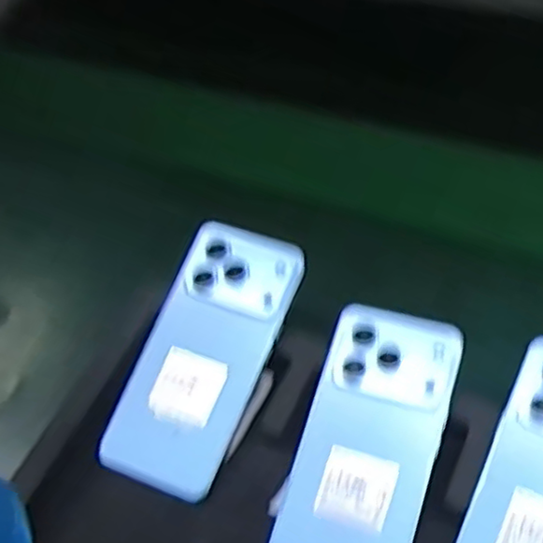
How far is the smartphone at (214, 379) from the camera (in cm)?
40.8
